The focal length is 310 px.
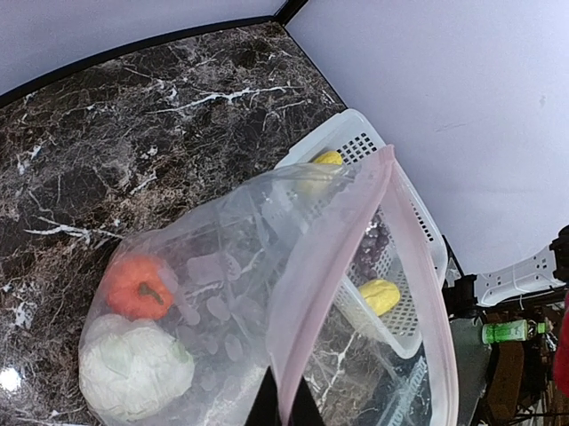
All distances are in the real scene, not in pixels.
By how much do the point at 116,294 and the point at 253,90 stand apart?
40.6 centimetres

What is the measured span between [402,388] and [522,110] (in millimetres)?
624

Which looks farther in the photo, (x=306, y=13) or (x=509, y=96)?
(x=306, y=13)

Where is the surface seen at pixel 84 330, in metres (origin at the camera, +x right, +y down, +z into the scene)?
(-0.183, 0.111, 0.238)

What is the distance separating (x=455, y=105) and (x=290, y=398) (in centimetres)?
68.7

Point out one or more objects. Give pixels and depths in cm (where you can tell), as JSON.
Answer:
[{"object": "pinkish zipper strip", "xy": [324, 266]}, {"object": "white cauliflower", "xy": [134, 368], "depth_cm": 22.7}, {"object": "orange pumpkin", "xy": [138, 287], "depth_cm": 28.1}]

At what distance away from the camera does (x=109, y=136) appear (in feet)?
1.141

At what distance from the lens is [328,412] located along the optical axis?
40.6 cm

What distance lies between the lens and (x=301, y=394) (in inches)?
2.98

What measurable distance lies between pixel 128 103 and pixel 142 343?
1.033 feet

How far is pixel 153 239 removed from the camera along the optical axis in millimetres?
335

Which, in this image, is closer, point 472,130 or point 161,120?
point 161,120

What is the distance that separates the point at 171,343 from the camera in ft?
0.852

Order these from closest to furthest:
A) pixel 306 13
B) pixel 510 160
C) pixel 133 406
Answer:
1. pixel 133 406
2. pixel 510 160
3. pixel 306 13

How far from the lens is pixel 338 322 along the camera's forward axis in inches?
18.33

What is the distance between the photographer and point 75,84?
33.2 centimetres

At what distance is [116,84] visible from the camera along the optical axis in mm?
369

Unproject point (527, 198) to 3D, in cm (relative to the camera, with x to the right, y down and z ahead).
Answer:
(58.8, -3.8, 54.6)
